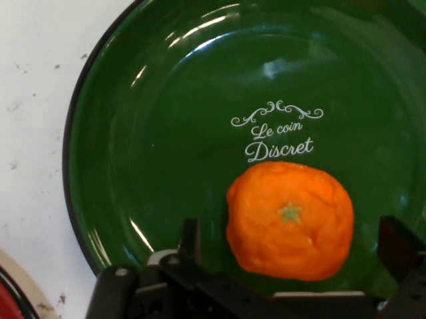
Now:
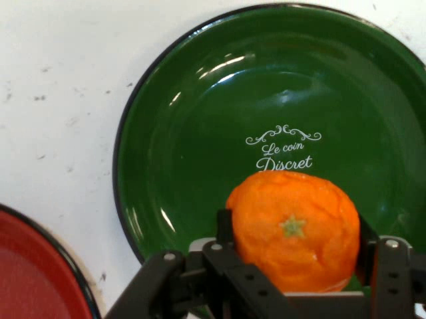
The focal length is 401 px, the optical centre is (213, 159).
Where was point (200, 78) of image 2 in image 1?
[170, 46]
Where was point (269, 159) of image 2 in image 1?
[260, 143]
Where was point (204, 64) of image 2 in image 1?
[175, 27]
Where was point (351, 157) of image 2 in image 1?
[362, 138]
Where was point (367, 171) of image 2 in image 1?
[382, 155]
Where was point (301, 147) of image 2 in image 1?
[299, 127]
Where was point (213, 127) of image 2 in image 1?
[190, 108]
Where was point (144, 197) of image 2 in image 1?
[106, 198]
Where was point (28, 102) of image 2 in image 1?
out of view
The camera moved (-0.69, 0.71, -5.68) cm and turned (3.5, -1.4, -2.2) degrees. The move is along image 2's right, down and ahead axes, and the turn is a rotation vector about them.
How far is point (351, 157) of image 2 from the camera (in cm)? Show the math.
In image 1: (362, 138)
Lens distortion: small
Without the rotation = (362, 138) rotated by (-3.5, 1.4, 2.2) degrees = (373, 168)
Disparity in x = 373 - 351 = 22 px
Pixels from centre = 373 - 213 = 160 px
Depth = (focal length * move right - pixels from centre * move ahead) / disparity = (401 * (-0.69) - 160 * (-5.68)) / 22 = (-276.69 - (-908.8)) / 22 = 632.11 / 22 = 28.7 cm
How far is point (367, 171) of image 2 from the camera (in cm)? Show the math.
In image 1: (382, 155)
Lens distortion: small
Without the rotation = (382, 155) rotated by (-3.5, 1.4, 2.2) degrees = (394, 186)
Disparity in x = 394 - 367 = 27 px
Pixels from centre = 394 - 213 = 181 px
Depth = (focal length * move right - pixels from centre * move ahead) / disparity = (401 * (-0.69) - 181 * (-5.68)) / 27 = (-276.69 - (-1028.08)) / 27 = 751.39 / 27 = 27.8 cm
